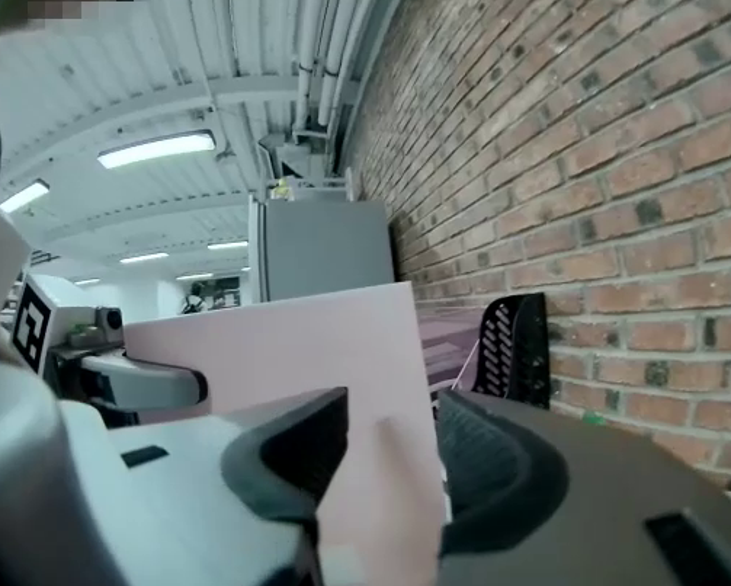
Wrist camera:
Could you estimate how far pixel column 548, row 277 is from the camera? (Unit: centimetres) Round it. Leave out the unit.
33

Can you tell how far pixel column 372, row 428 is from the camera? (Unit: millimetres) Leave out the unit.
141

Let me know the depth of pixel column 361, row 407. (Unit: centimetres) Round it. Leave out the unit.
14

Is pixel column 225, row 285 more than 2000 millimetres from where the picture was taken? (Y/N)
Y.

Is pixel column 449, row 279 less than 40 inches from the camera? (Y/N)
Y.

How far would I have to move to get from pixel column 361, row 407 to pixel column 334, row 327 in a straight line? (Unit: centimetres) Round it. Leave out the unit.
6

